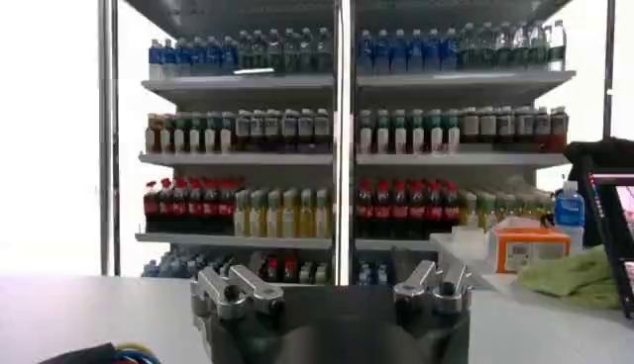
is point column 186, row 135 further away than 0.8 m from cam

yes

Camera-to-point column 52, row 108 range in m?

2.25

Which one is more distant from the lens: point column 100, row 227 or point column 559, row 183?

point column 100, row 227

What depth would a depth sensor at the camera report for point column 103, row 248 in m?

2.17

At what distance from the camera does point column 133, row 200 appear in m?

2.18

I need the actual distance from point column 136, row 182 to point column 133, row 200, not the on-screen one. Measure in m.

0.12

